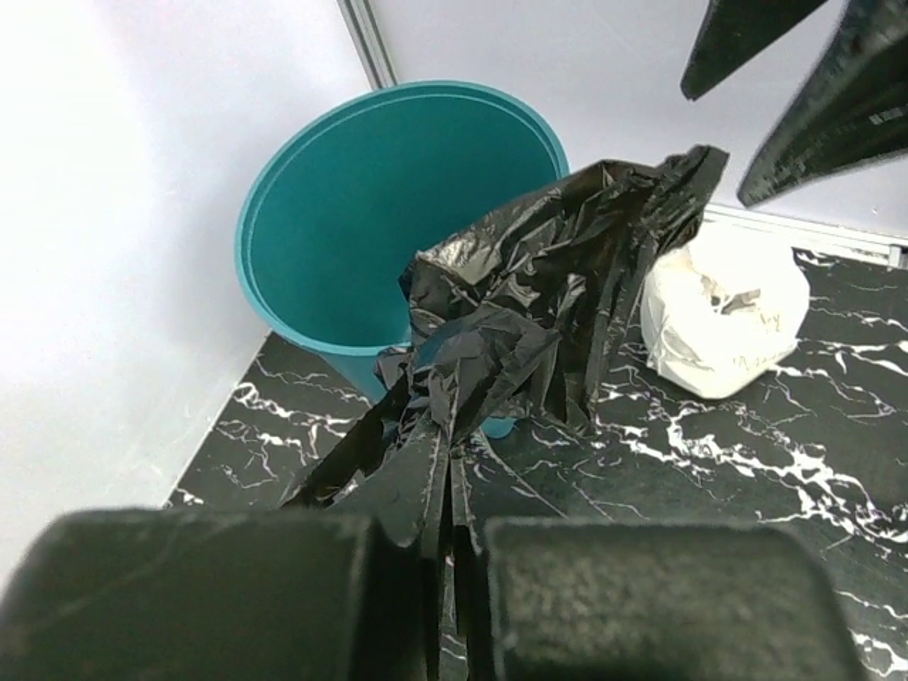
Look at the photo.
Toward which side of the image, left or right, must the small bag at (727,298) move to be horizontally centred?
Answer:
left
Which sideways move, left or right, lines the gripper up with the trash bin at (395,170)?
Answer:
left
Up or down in the image: which way must the small bag at (727,298) move to reach the trash bin at (395,170)?
Answer:
up
